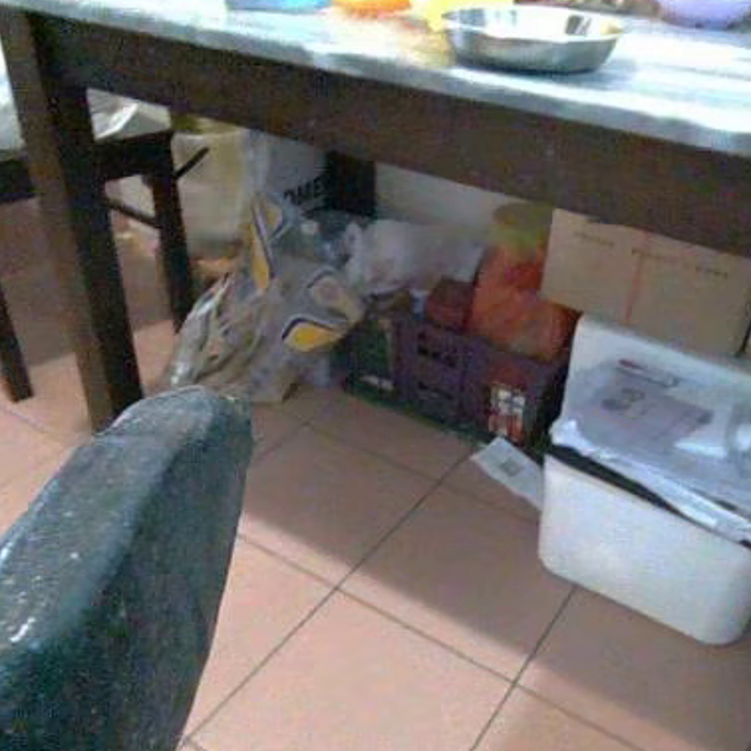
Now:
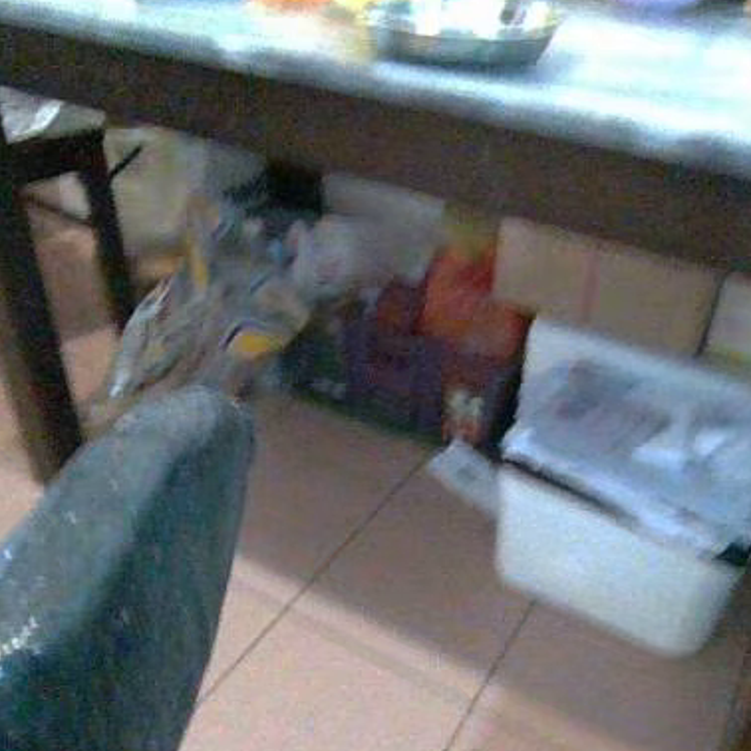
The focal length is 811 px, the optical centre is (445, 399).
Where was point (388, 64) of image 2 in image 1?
[463, 68]
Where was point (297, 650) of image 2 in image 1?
[346, 626]
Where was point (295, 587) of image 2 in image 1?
[343, 569]
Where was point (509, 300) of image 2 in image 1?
[556, 300]
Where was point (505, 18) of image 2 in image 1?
[571, 29]
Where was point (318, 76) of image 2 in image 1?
[398, 79]
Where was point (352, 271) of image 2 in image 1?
[404, 270]
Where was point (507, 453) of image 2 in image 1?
[552, 445]
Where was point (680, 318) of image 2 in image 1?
[722, 320]
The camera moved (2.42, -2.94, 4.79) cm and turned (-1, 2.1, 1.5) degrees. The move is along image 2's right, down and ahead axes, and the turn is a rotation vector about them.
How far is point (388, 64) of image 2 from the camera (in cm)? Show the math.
Match in image 1: (463, 68)
Lens distortion: small
Without the rotation = (463, 68) rotated by (1, -2.1, -1.5) degrees = (424, 51)
Shift in x = 424 - 388 = 36 px
Pixels from centre = 424 - 445 = -21 px
Depth = (focal length * move right - pixels from centre * move ahead) / shift = (811 * 2.42 - (-21) * 4.79) / 36 = (1962.62 - (-100.59)) / 36 = 2063.21 / 36 = 57.3 cm
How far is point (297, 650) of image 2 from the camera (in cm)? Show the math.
Match in image 1: (346, 626)
Lens distortion: small
Without the rotation = (346, 626) rotated by (1, -2.1, -1.5) degrees = (322, 615)
Shift in y = 615 - 650 = -35 px
Pixels from centre = 615 - 399 = 216 px
Depth = (focal length * move down - pixels from centre * move ahead) / shift = (811 * (-2.94) - 216 * 4.79) / (-35) = (-2384.34 - 1034.64) / (-35) = -3418.98 / (-35) = 97.7 cm
